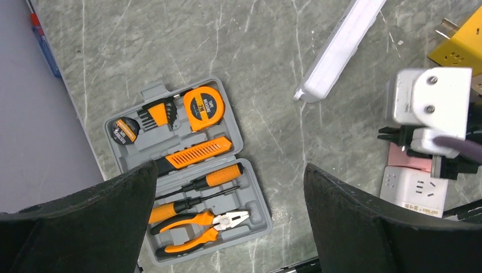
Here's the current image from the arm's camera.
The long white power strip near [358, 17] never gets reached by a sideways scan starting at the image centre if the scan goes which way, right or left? Left
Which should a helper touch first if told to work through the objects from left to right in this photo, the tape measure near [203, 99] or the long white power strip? The tape measure
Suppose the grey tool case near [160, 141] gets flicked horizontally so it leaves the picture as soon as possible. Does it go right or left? Left
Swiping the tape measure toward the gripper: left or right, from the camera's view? Right
